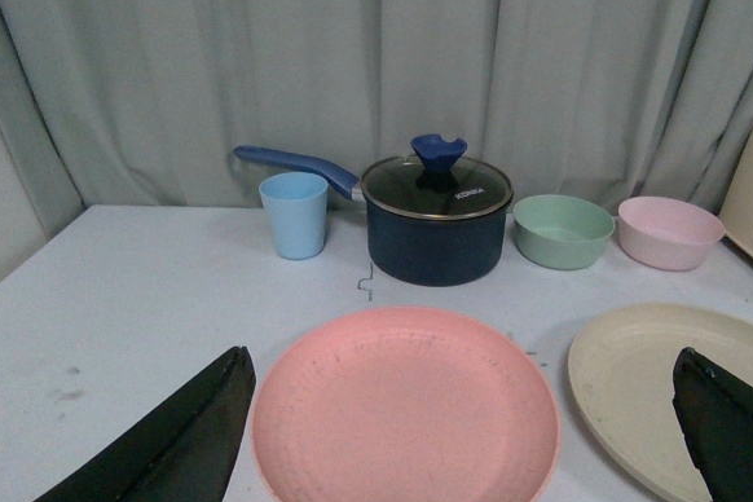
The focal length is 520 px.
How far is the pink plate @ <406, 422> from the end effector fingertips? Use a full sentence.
The distance from the fingertips to the pink plate @ <406, 422> is 13.1in.
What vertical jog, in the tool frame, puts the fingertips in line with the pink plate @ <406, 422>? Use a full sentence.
The up/down move of the end effector in its own frame that lines it up with the pink plate @ <406, 422> is 10.2in down.
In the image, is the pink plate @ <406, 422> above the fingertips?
No.
